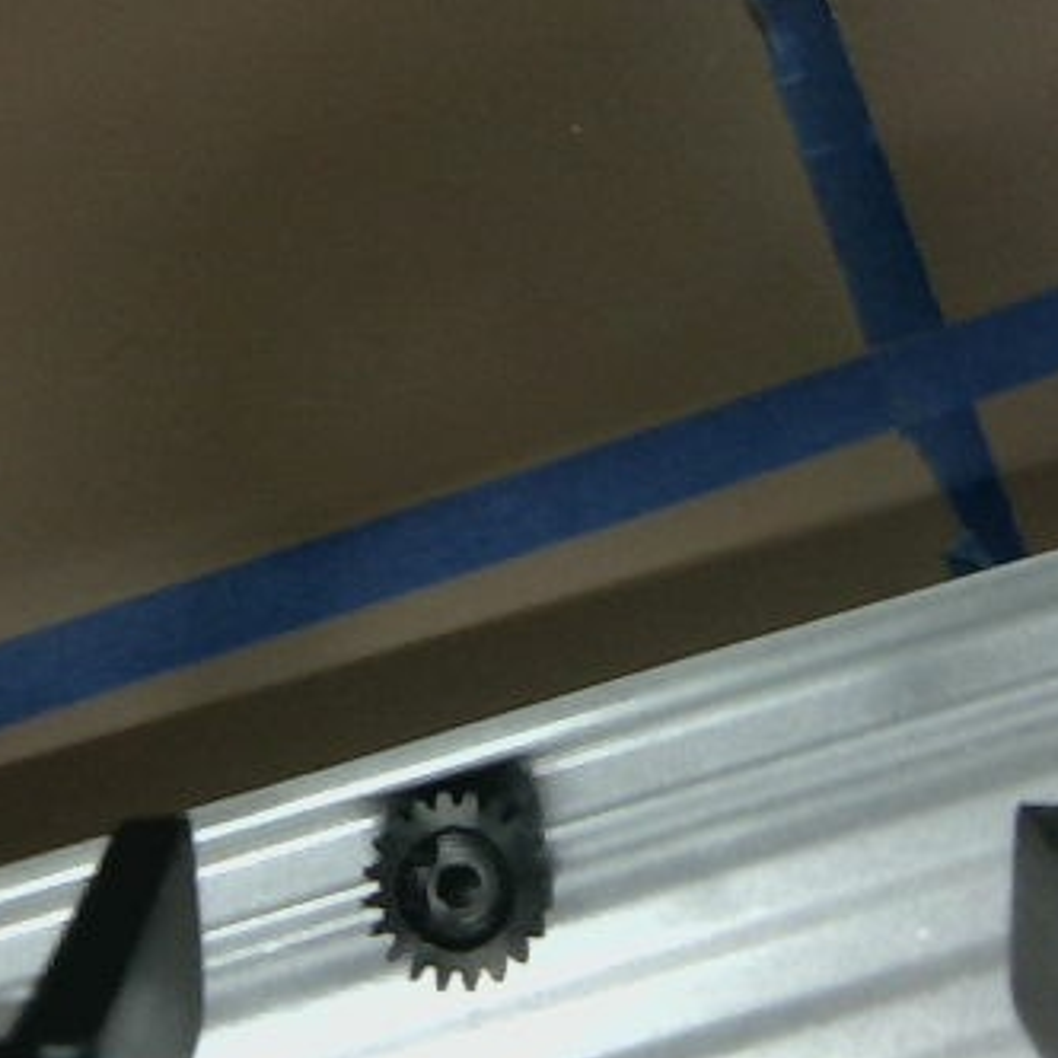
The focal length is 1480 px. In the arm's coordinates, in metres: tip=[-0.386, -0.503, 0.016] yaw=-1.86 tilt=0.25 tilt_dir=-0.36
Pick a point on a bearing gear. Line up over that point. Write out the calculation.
Bearing gear: pixel (463, 877)
Spot straight below the gripper: (585, 831)
Offset right in the image ≈ -0.015 m
Offset up in the image ≈ -0.003 m
Image right, in the arm's axes = (cos(yaw), sin(yaw)) = (cos(-1.86), sin(-1.86)) = (-0.285, -0.958)
Image up, in the arm's axes = (-sin(yaw), cos(yaw)) = (0.958, -0.285)
Move = offset right × image right + offset up × image up = -0.015 × (-0.285, -0.958) + (-0.003) × (0.958, -0.285) = (0.001, 0.015) m
New position = tip + move = (-0.386, -0.503) + (0.001, 0.015) = (-0.385, -0.488) m
Distance to move = √(0.001² + 0.015²) = 0.015 m
Lined up to begin with (within 0.02 m)? 0.015 < 0.02, so yes
